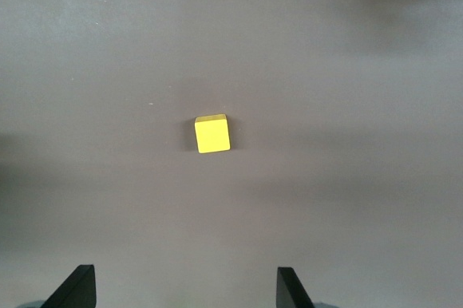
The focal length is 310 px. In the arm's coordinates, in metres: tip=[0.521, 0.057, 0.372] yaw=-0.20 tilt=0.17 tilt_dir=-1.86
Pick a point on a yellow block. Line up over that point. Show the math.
Yellow block: pixel (211, 129)
Spot straight below the gripper: (203, 140)
Offset right in the picture ≈ 0.013 m
Offset up in the picture ≈ 0.018 m
Picture right, in the arm's axes = (cos(yaw), sin(yaw)) = (cos(-0.20), sin(-0.20)) = (0.980, -0.199)
Picture up, in the arm's axes = (-sin(yaw), cos(yaw)) = (0.199, 0.980)
Move = offset right · picture right + offset up · picture up = 0.013 · (0.980, -0.199) + 0.018 · (0.199, 0.980) = (0.016, 0.015) m
Goal = tip + move = (0.521, 0.057) + (0.016, 0.015) = (0.537, 0.072) m
Distance to move = √(0.016² + 0.015²) = 0.022 m
Lined up already (within 0.02 m)? 0.022 ≥ 0.02, so no
